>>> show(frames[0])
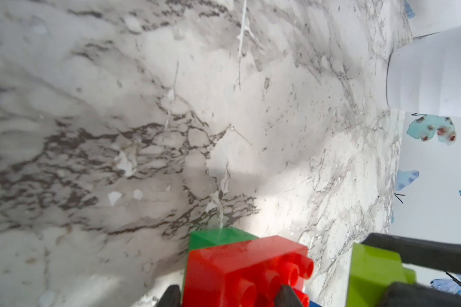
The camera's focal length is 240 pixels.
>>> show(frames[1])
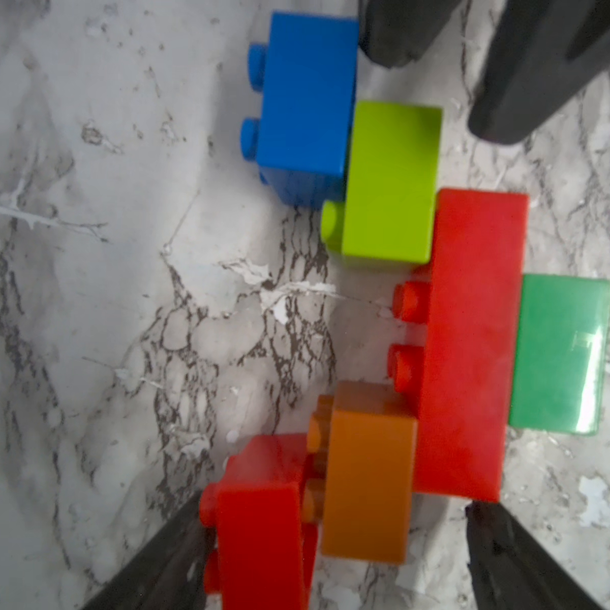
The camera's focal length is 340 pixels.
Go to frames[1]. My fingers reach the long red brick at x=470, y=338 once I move 30 millimetres to the right, 48 millimetres up and 4 millimetres forward.
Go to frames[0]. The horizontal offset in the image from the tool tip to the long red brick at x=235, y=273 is 3 millimetres to the right.
